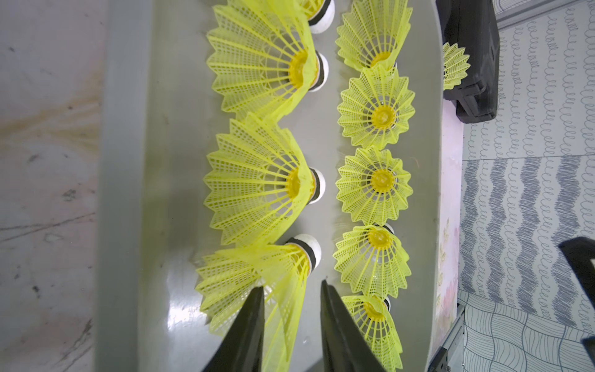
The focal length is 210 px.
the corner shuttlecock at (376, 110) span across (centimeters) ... 6.1
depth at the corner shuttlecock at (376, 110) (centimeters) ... 20.9
